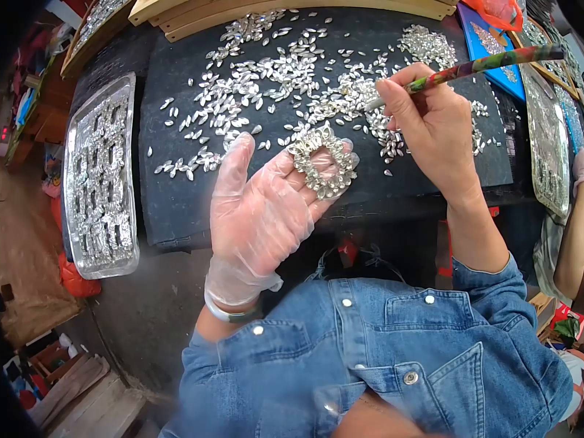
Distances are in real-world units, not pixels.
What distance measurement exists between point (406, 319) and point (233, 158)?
22.1cm

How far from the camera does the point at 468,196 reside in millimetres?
157

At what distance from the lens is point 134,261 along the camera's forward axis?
0.231 m

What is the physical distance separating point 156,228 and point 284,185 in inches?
6.84

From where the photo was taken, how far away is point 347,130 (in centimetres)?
22.1

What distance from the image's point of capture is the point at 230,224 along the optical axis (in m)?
0.168

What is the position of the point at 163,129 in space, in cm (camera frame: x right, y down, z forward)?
(-16.7, -11.3, 23.7)

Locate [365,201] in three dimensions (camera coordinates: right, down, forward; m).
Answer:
(0.077, -0.019, 0.225)

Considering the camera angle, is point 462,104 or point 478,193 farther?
point 478,193

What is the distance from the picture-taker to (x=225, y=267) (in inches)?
7.15

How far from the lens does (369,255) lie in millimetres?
444

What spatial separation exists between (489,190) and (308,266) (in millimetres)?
320

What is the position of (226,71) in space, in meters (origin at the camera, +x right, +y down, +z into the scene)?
(-0.085, -0.181, 0.225)

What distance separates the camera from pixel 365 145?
22.1cm

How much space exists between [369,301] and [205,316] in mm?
216

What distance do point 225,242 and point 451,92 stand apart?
213 millimetres

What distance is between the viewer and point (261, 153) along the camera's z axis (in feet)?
0.755

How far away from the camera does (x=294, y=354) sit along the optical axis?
20.0cm

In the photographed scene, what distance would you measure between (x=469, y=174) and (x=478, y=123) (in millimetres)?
146
